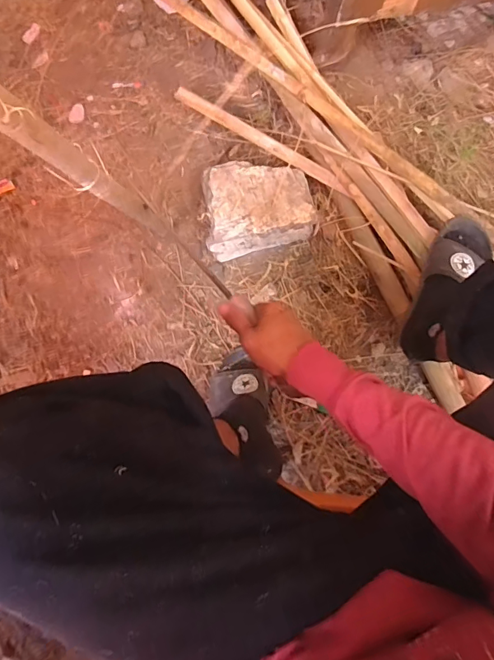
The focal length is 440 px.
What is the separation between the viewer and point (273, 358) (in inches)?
17.62

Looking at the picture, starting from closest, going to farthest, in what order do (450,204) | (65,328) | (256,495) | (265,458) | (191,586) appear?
(191,586) → (256,495) → (265,458) → (450,204) → (65,328)

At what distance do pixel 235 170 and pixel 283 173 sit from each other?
0.297ft

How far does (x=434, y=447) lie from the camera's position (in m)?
0.365

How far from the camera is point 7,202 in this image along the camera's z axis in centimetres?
88.6

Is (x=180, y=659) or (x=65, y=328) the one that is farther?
(x=65, y=328)

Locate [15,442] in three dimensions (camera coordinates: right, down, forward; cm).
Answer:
(-14.1, 6.5, 29.5)

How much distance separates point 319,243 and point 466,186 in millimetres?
332

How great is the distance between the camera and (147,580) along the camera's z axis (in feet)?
1.137

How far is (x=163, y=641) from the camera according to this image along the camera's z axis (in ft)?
1.218

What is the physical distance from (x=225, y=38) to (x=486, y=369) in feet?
2.445

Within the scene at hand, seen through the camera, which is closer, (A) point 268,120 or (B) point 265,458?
(B) point 265,458

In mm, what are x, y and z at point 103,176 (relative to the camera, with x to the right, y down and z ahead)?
(-157, -171, 471)

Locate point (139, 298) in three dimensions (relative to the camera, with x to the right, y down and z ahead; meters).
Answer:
(-0.203, -0.070, 0.854)

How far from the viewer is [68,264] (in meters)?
0.875

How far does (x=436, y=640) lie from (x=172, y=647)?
192 mm

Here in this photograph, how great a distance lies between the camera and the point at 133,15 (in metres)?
0.917

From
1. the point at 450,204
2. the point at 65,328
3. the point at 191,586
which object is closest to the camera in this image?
the point at 191,586

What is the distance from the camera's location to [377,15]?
0.738 metres

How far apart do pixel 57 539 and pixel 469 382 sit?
0.707m

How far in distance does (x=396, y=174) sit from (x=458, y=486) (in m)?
0.604

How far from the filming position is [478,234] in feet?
2.382

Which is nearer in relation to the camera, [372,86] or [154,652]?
[154,652]
